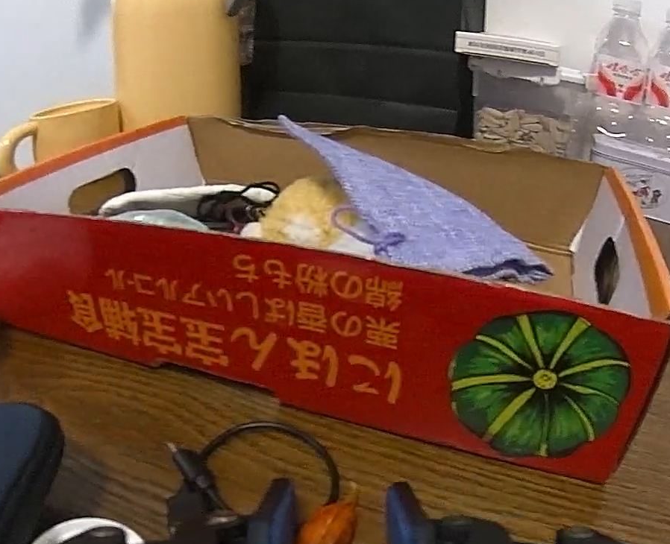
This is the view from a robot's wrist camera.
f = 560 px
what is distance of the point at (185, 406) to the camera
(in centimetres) 21.1
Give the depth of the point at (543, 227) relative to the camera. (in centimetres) 36.5
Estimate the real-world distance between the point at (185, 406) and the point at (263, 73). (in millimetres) 522
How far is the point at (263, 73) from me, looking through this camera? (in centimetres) 64.0
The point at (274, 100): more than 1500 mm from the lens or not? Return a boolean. False
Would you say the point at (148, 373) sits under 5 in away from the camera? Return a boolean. False
